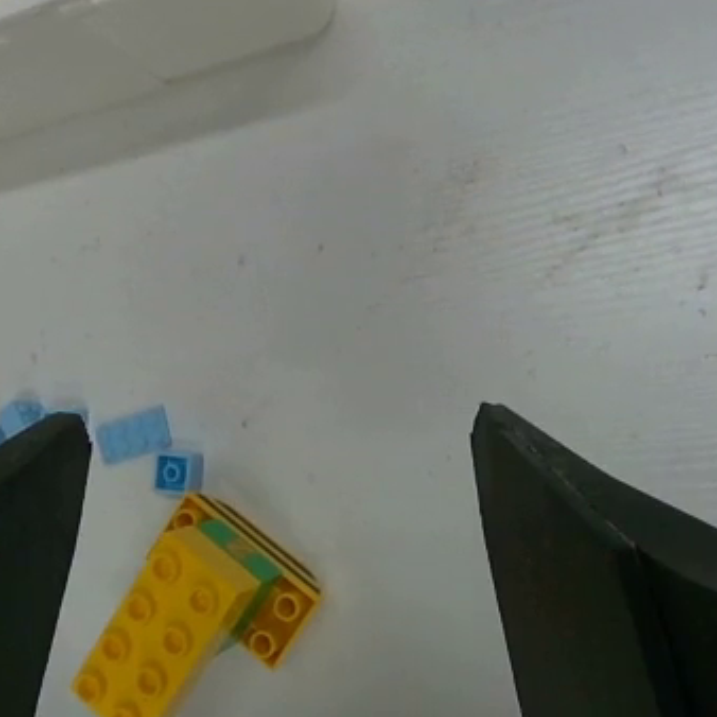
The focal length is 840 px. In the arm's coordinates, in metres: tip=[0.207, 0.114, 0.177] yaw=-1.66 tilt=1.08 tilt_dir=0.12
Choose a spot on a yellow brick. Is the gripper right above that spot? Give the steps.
Yellow brick: at (166, 631)
Spot straight below the gripper: (458, 439)
Error right in the picture ≈ -0.082 m
Error up in the picture ≈ -0.059 m
Picture right, in the arm's axes = (cos(yaw), sin(yaw)) = (cos(-1.66), sin(-1.66)) = (-0.089, -0.996)
Picture up, in the arm's axes = (-sin(yaw), cos(yaw)) = (0.996, -0.089)
Move = error right × picture right + error up × picture up = -0.082 × (-0.089, -0.996) + (-0.059) × (0.996, -0.089) = (-0.051, 0.087) m
Goal = tip + move = (0.207, 0.114) + (-0.051, 0.087) = (0.156, 0.201) m
Distance to move = √((-0.051)² + 0.087²) = 0.101 m
Lined up (within 0.02 m)? 0.101 ≥ 0.02, so no
